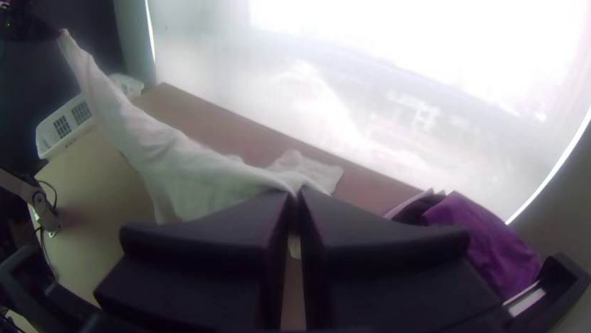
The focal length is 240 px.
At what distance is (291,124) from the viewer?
85.9 cm

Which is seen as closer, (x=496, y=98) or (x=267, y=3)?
(x=496, y=98)

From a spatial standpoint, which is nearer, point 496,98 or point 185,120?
point 496,98

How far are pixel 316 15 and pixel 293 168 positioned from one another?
0.42 meters

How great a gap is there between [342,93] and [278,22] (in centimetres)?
28.9

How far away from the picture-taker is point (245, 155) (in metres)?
0.64

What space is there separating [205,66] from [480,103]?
0.99 m

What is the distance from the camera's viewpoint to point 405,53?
1.733ft

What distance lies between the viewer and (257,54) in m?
0.74

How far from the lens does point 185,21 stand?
78.5cm

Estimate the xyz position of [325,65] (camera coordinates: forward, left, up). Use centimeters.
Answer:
(65.7, -8.7, 29.0)

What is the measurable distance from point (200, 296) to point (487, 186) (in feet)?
2.91

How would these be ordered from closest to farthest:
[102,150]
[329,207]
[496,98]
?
[329,207] < [496,98] < [102,150]

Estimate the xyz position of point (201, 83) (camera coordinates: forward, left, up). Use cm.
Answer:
(96.9, 41.7, 35.1)

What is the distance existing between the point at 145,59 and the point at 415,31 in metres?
1.33

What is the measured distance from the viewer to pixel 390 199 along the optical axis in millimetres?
571

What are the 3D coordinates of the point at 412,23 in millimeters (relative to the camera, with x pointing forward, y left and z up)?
(469, -290, 338)

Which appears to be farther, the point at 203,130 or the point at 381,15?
the point at 203,130

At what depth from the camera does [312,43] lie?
630 mm

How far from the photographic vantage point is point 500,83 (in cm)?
43.1

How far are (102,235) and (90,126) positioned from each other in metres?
0.48

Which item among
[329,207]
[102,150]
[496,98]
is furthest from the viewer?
[102,150]

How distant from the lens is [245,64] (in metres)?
0.79
